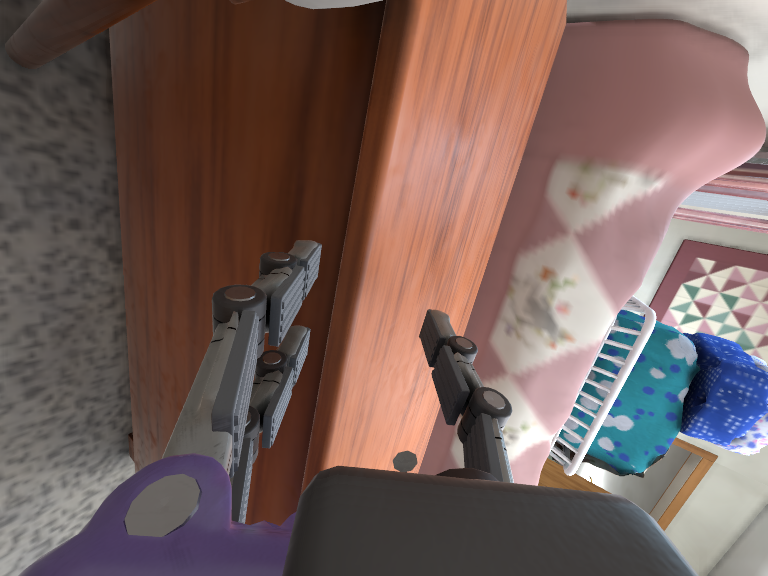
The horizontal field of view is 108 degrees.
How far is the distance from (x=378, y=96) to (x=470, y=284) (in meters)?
0.36

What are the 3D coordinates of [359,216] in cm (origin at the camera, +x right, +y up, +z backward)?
(-1.5, 4.5, -17.6)

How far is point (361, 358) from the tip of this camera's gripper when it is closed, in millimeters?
76

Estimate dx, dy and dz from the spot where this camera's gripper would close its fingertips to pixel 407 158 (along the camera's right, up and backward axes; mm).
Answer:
(23, 106, -28)

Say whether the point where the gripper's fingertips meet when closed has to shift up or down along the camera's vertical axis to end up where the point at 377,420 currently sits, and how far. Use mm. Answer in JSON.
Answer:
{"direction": "down", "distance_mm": 119}

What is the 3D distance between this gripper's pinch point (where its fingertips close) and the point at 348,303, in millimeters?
43

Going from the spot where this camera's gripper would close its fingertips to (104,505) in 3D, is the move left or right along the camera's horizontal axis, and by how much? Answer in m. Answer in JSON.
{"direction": "left", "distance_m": 0.027}

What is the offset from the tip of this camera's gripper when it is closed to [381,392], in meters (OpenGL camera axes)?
(0.005, -0.082, -0.131)

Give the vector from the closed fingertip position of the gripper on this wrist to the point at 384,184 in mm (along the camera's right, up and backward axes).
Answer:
(8, 85, -17)

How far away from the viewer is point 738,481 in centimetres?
204.6

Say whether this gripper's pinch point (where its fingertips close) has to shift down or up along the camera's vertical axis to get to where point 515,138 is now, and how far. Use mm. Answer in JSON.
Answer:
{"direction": "up", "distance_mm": 234}

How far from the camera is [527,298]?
573 millimetres

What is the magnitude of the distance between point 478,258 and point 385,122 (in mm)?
335

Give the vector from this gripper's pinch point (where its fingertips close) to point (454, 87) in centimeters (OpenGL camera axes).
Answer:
(5.8, 16.6, -4.9)

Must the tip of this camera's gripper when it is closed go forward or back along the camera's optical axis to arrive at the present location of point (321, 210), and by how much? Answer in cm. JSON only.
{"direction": "forward", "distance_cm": 5.9}

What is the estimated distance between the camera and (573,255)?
52.7cm

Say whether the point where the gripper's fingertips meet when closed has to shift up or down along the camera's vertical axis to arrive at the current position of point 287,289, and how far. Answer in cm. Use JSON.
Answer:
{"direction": "up", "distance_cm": 2.3}

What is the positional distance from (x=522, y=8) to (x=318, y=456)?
1.430ft

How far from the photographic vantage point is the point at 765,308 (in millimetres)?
1848

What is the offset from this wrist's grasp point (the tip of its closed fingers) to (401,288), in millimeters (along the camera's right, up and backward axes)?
(23, 23, -87)
